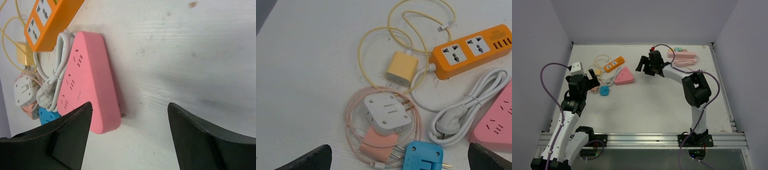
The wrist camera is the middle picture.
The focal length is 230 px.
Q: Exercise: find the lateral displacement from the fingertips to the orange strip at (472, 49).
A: Maybe 10.9 cm to the right.
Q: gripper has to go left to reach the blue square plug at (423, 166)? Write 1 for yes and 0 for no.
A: 0
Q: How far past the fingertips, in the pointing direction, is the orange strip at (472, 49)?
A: About 25.3 cm along the axis.
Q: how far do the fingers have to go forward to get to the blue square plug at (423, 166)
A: 7.5 cm in the pointing direction.
